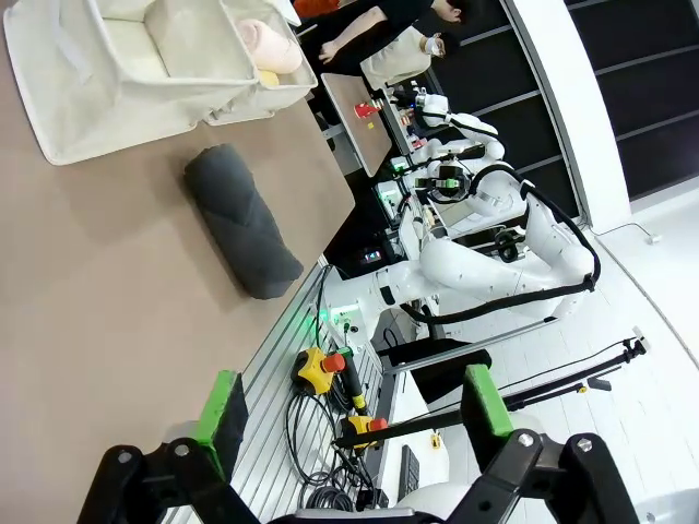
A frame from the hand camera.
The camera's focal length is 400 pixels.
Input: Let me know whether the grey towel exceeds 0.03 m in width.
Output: Yes.
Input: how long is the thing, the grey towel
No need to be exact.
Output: 0.21 m.
